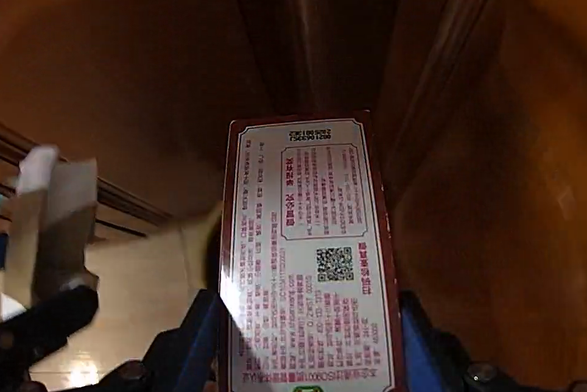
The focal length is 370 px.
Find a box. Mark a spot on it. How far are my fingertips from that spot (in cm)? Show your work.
Where the fingertips would meet: at (309, 301), depth ≈ 12.9 cm
Box: at (312, 384), depth ≈ 9.5 cm
Ahead = object depth - fingertip depth = 9.5 - 12.9 = -3.4 cm
Right of the fingertips ≈ 0.1 cm
Down from the fingertips ≈ 1.5 cm
Total distance = √(ahead² + right² + down²) = √((-3.4)² + 0.1² + 1.5²) = 3.7 cm
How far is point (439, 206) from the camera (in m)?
0.253
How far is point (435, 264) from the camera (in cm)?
29.3
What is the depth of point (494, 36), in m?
0.123
